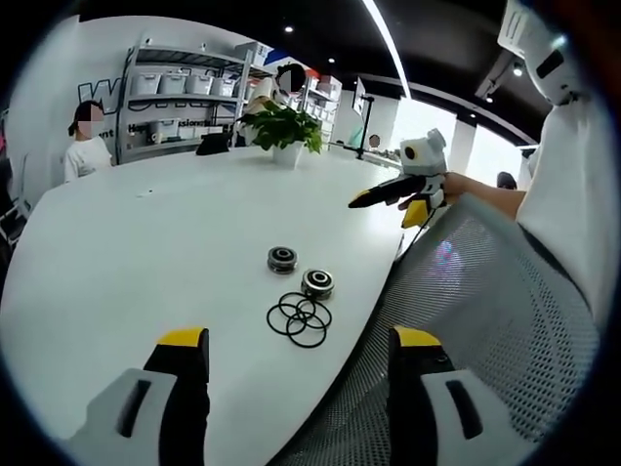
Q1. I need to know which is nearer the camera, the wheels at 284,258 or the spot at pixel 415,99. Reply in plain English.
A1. The wheels at 284,258 are nearer the lens.

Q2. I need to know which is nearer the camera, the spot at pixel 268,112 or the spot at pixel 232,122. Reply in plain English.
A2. The spot at pixel 268,112 is nearer the lens.

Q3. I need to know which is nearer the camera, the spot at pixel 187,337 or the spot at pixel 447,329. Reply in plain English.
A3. The spot at pixel 187,337 is nearer the lens.

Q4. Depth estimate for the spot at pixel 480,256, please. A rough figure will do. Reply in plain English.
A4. Roughly 179 millimetres.

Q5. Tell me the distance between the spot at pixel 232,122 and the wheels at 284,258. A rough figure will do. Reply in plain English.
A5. I get 3255 millimetres.

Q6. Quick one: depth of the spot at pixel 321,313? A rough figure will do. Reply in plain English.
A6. About 233 millimetres from the camera.

